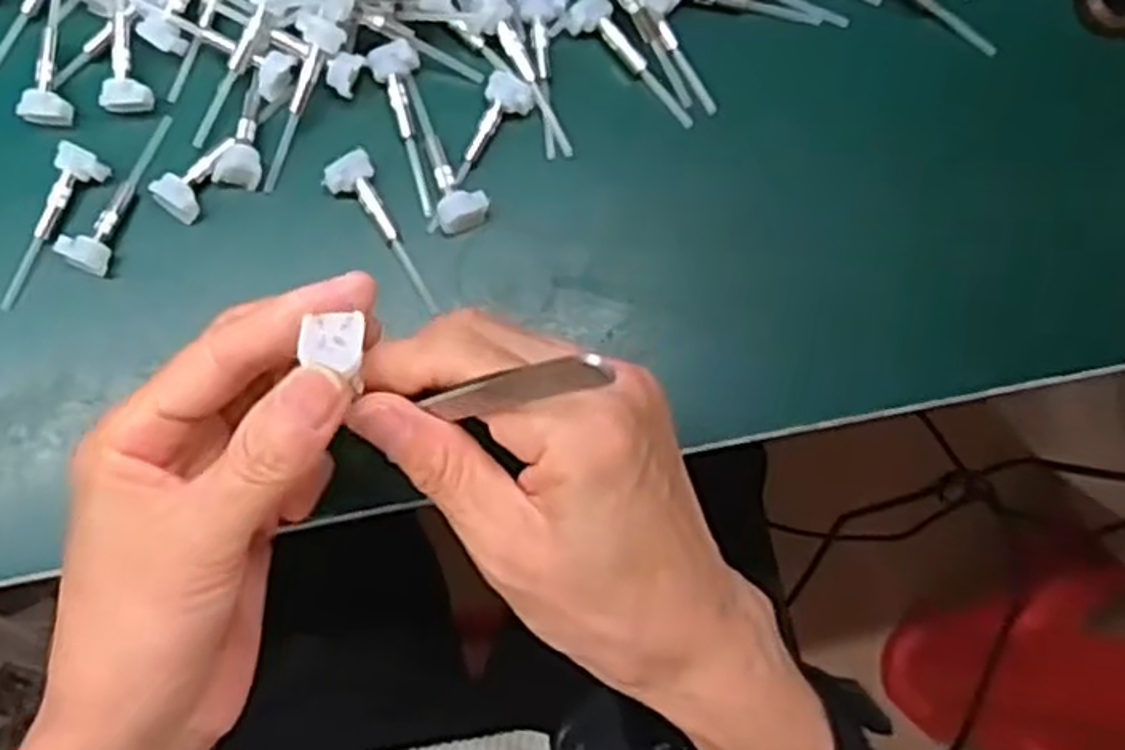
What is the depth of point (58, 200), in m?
0.36
